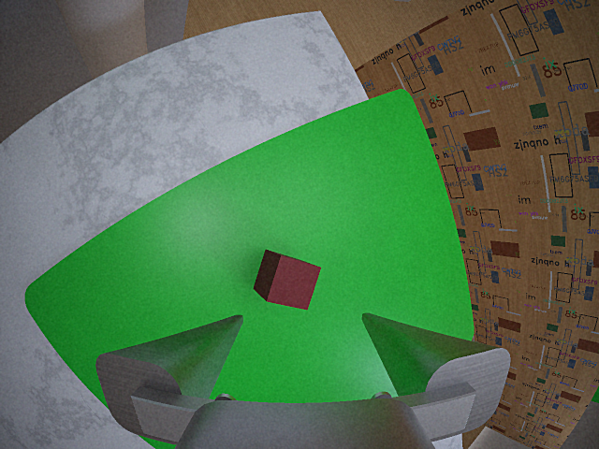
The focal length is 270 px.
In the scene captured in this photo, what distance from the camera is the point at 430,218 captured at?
0.278m

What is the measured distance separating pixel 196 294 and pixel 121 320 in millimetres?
60

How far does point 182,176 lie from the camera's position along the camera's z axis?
6.74 inches

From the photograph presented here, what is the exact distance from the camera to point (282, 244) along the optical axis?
0.203m

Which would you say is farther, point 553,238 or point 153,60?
point 553,238

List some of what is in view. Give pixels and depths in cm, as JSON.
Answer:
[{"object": "block", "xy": [286, 280], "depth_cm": 17.2}]

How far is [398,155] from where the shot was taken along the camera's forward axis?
0.252 meters

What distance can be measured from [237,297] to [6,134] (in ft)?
2.566

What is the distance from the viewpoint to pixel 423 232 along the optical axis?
273 millimetres

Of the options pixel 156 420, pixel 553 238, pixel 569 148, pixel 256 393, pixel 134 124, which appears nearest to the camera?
pixel 156 420

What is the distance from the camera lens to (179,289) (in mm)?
171

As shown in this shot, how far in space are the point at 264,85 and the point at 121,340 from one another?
218mm

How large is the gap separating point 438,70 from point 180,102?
1.727 ft

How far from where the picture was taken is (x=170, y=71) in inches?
6.33

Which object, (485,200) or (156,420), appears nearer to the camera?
(156,420)

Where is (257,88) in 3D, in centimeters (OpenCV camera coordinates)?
(-3.2, -10.5, 19.0)

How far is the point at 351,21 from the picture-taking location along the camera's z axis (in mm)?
1214

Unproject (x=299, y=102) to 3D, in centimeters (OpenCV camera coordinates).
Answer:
(0.0, -9.9, 20.6)
